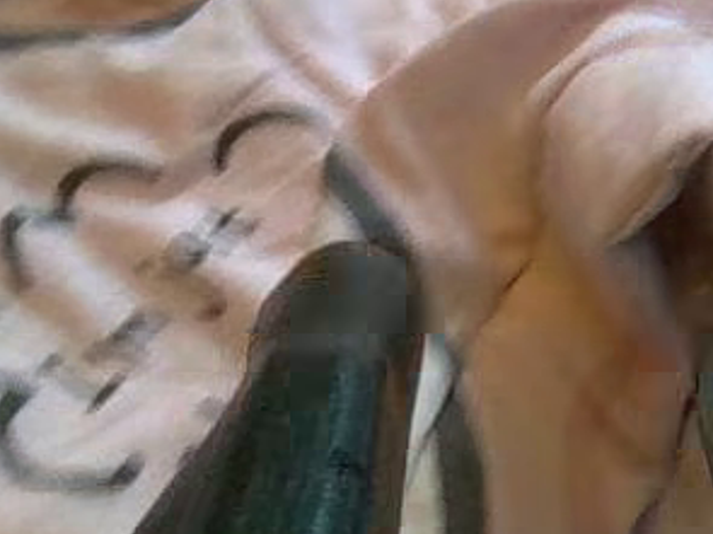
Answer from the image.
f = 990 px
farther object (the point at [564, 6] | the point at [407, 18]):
the point at [407, 18]
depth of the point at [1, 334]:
25 cm
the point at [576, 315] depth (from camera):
20 cm
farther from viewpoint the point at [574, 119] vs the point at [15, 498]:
the point at [15, 498]
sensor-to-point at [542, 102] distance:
20 cm
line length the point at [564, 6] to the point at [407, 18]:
11 cm
